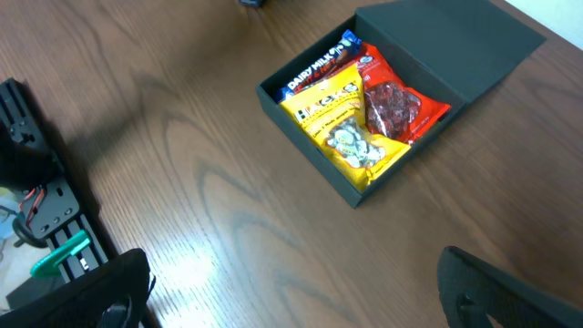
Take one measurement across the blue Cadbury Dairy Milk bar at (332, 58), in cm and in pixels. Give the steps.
True size ≈ 13.0 cm
Opposite edges: (290, 97), (357, 37)
Apparent size = √((357 - 290)² + (97 - 37)²) = 90 px
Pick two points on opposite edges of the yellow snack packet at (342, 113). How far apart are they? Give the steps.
True size ≈ 14.1 cm
Opposite edges: (317, 83), (387, 167)
Apparent size = √((387 - 317)² + (167 - 83)²) = 109 px
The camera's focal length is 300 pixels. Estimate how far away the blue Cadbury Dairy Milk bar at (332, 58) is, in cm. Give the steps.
Distance from the camera = focal length × true size / apparent size = 300 × 13.0 / 90 = 43.3 cm
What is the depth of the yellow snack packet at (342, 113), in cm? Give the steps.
Distance from the camera = focal length × true size / apparent size = 300 × 14.1 / 109 = 38.8 cm
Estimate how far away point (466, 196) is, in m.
0.399
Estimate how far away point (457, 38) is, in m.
0.474
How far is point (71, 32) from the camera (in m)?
0.558
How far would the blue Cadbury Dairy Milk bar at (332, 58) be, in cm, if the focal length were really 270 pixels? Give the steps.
Distance from the camera = focal length × true size / apparent size = 270 × 13.0 / 90 = 39.0 cm
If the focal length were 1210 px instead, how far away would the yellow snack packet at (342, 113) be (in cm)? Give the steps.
Distance from the camera = focal length × true size / apparent size = 1210 × 14.1 / 109 = 156.5 cm
